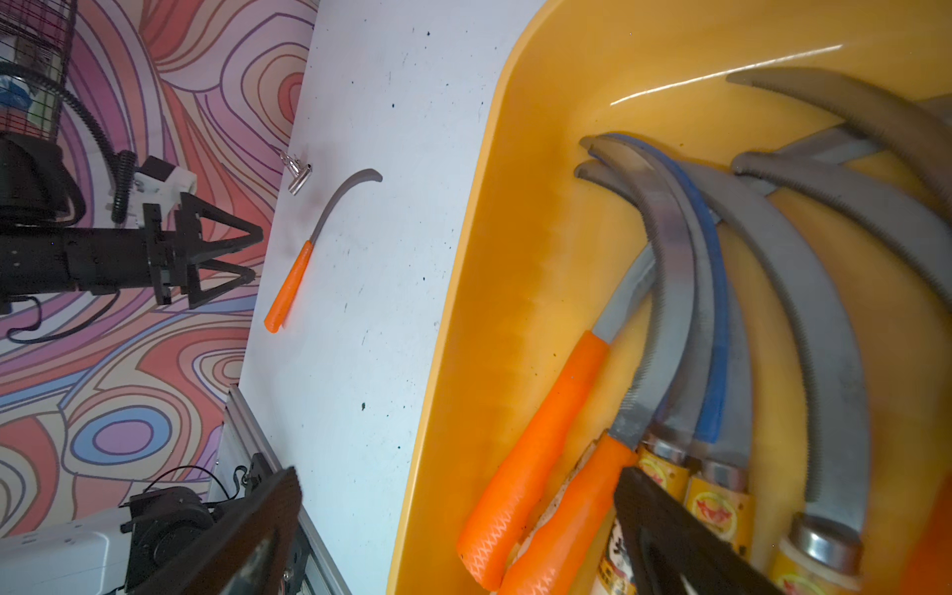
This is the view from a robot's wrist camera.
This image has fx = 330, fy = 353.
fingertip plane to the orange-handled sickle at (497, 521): 53 mm.
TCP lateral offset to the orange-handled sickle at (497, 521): Right: 20 mm.
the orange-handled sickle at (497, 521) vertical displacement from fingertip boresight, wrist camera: Down: 102 mm.
